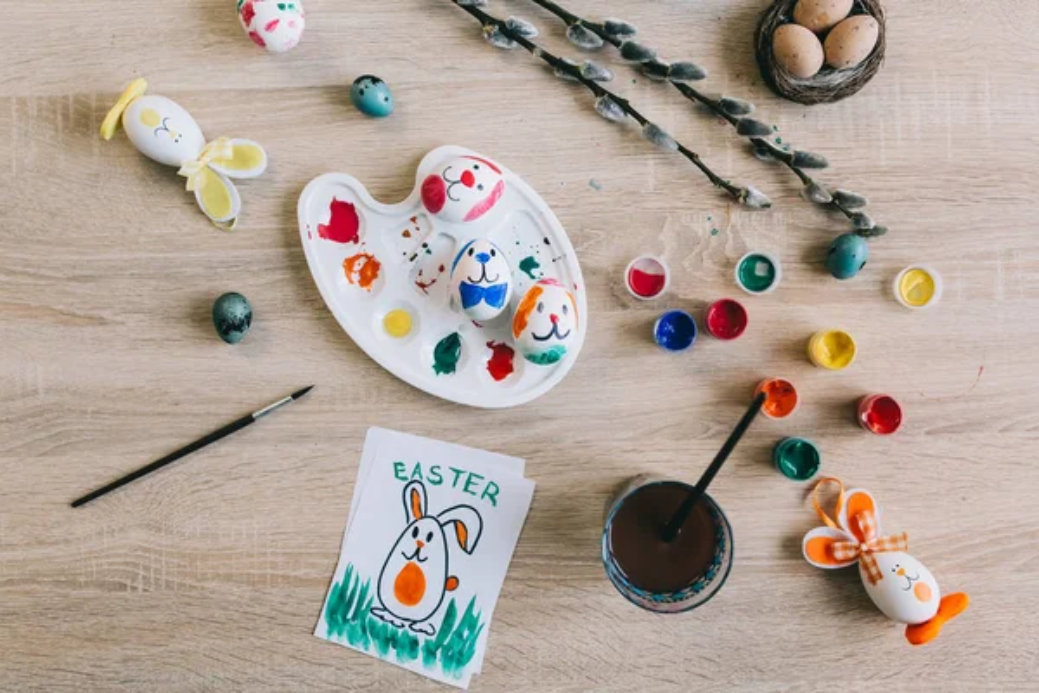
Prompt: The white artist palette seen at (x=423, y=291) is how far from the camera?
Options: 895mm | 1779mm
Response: 895mm

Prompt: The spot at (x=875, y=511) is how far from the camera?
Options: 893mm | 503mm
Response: 893mm

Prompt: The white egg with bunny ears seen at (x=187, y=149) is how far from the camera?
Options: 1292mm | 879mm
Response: 879mm

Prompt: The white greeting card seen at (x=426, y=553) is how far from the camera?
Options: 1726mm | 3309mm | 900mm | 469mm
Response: 900mm

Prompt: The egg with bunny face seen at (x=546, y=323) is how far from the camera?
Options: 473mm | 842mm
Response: 842mm

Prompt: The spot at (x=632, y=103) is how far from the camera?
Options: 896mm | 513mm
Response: 896mm

